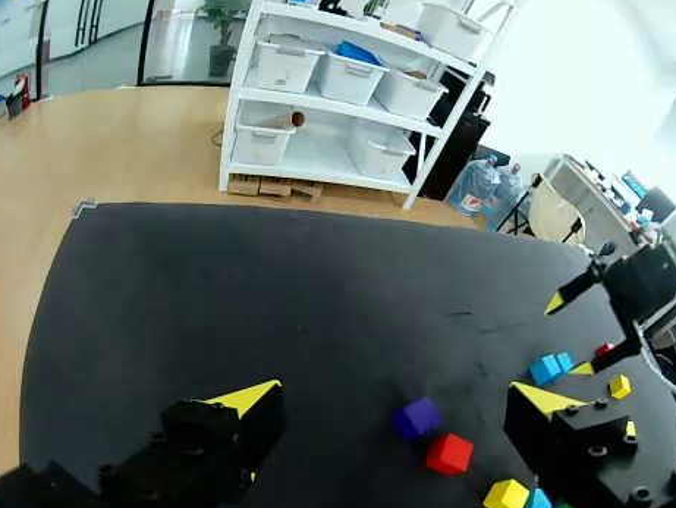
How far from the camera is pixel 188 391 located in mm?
234

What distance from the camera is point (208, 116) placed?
210.5cm

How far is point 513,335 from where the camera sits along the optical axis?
385mm

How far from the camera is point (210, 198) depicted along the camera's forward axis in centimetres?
149.8

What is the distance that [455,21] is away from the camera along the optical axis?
3.411ft

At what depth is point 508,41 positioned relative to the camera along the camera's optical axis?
159.8cm

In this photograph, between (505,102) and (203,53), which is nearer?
(505,102)

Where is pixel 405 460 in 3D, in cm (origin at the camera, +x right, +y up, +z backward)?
(5.5, -19.1, -23.6)

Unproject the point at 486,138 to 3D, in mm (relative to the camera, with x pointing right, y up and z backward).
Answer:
(1152, 957, -2165)

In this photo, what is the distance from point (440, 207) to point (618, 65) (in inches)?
92.24

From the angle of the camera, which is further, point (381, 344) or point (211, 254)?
point (211, 254)

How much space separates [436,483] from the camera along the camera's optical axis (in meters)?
0.22

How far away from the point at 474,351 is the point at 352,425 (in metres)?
0.19

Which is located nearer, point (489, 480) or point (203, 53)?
point (489, 480)

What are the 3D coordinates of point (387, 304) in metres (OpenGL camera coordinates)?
(0.060, -0.061, -0.367)

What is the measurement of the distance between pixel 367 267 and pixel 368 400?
177 mm

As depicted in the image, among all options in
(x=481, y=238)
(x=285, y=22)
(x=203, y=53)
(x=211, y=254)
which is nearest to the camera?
(x=211, y=254)

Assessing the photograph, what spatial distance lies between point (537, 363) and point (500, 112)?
2.31 metres

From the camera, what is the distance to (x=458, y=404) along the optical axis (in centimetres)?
29.0

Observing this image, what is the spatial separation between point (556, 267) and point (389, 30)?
4.074ft

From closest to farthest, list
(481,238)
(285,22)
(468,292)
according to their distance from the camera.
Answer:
(468,292)
(481,238)
(285,22)

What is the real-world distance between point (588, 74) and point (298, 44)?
2.43m

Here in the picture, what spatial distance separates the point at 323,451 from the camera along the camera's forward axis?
228 mm
